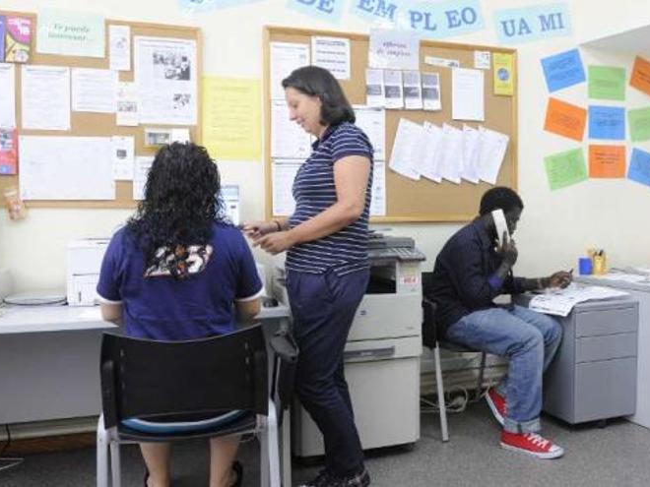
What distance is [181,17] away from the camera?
105 inches

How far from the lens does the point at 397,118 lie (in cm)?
300

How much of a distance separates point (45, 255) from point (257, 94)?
46.0 inches

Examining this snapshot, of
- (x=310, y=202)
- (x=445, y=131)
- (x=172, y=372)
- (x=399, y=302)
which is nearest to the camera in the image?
(x=172, y=372)

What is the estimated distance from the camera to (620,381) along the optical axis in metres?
2.72

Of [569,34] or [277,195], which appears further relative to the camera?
[569,34]

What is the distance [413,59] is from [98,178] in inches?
64.1

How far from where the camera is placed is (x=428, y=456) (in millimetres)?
2474

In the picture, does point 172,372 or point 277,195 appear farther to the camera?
point 277,195

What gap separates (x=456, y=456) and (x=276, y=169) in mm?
1501

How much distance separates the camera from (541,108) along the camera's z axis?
3.30 m

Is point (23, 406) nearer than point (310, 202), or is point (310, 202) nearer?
point (310, 202)

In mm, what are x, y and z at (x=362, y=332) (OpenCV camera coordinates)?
(152, 353, 2364)

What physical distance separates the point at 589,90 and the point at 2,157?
3.05 meters

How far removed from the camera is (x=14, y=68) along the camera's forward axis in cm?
248

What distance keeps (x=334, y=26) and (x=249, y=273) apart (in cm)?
172

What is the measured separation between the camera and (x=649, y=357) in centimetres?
268

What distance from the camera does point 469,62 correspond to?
123 inches

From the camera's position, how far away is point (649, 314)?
2.69 meters

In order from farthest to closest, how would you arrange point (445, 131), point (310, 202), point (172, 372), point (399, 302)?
point (445, 131), point (399, 302), point (310, 202), point (172, 372)

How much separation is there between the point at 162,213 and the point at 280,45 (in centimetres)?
154

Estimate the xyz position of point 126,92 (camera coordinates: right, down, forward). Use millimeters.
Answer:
(-863, -656, 2608)

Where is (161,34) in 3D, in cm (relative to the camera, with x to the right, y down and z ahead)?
(-72, -92, 264)
